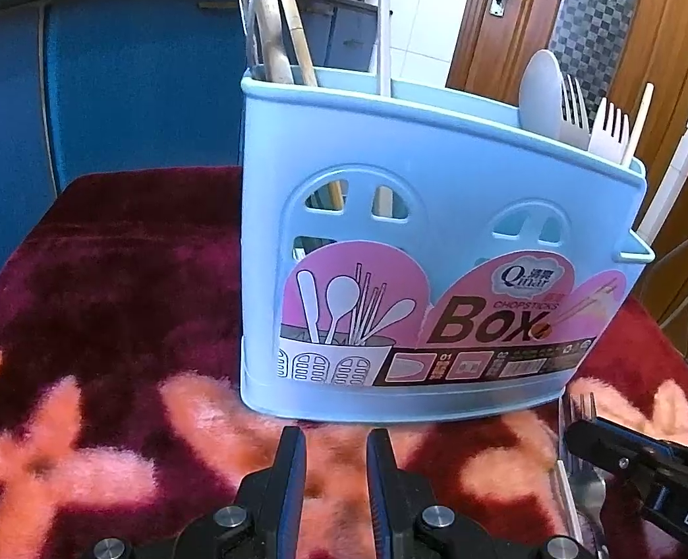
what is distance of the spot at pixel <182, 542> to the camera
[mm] 61 mm
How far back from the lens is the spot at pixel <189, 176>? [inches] 14.4 in
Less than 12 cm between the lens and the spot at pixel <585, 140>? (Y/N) N
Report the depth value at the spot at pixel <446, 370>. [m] 0.168 m
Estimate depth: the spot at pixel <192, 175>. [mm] 372 mm
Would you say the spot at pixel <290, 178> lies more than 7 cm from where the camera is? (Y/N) Y
